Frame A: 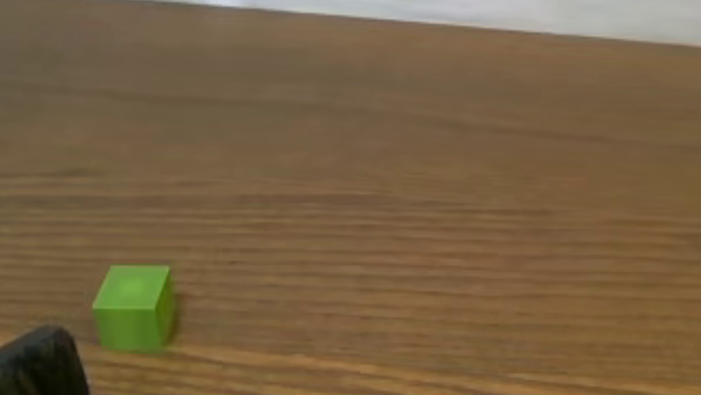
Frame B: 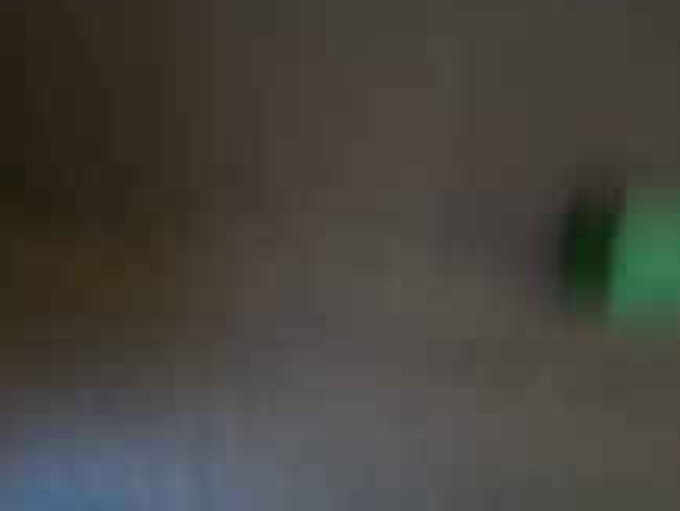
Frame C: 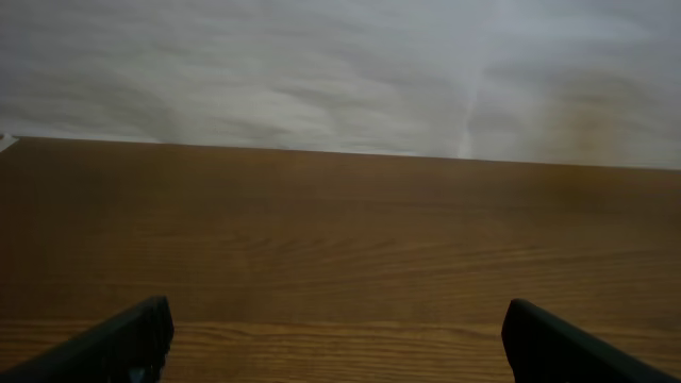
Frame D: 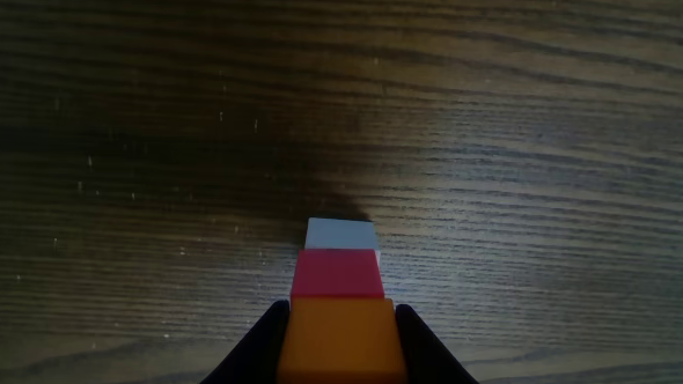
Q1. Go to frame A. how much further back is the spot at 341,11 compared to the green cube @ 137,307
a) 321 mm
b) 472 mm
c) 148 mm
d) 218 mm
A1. a)

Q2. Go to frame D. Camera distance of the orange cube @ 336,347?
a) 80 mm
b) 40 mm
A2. a)

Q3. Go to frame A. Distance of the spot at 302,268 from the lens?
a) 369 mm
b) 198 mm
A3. a)

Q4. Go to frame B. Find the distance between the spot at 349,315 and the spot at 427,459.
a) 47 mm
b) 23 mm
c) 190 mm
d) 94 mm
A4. a)

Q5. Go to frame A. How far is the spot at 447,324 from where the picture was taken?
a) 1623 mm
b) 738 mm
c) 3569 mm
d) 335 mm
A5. d)

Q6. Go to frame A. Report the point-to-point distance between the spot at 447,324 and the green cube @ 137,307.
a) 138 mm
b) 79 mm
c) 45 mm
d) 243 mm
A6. a)

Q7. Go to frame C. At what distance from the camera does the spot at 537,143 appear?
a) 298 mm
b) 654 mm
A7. b)

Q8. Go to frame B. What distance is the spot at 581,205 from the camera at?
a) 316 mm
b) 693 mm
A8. a)

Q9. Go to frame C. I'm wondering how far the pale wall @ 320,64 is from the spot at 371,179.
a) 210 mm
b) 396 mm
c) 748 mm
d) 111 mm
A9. a)

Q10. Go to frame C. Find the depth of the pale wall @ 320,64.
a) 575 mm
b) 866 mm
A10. a)

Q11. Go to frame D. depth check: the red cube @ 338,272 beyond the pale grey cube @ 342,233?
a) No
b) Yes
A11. a)

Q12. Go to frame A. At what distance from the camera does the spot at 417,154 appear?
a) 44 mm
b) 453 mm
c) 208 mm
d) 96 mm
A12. b)

